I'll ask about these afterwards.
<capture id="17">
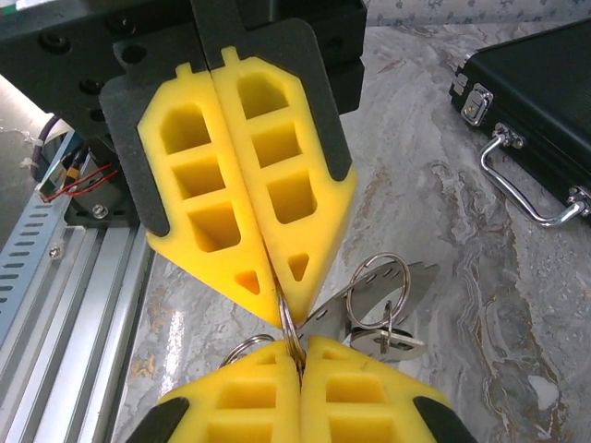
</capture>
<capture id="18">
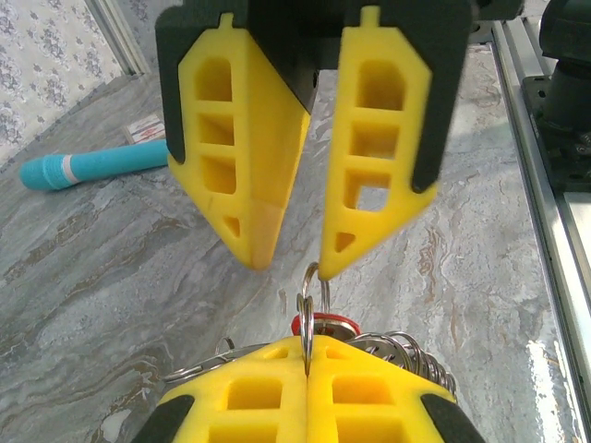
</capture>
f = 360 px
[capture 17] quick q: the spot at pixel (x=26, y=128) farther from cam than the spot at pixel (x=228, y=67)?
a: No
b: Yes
b
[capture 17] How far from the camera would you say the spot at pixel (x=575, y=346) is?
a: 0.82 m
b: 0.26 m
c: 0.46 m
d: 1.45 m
b
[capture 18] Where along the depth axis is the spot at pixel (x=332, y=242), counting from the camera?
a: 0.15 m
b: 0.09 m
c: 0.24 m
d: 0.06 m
b
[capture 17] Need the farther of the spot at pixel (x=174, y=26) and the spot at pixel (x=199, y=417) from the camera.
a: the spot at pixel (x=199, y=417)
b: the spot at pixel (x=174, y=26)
b
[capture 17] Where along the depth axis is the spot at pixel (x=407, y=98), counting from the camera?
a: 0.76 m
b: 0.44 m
b
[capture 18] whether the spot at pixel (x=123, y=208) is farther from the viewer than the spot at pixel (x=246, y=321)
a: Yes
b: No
a
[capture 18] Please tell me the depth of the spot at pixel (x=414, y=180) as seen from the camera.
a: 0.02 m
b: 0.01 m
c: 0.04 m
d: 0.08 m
d
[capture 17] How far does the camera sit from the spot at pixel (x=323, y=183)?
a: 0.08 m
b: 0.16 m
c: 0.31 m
a
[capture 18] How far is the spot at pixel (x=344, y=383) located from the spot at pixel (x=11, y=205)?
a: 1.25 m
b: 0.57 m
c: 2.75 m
b
